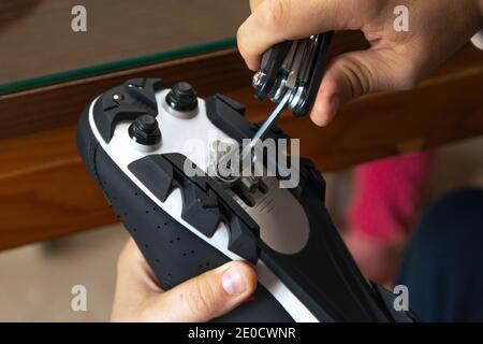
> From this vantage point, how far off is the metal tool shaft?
~634 millimeters
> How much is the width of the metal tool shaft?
~4 millimeters
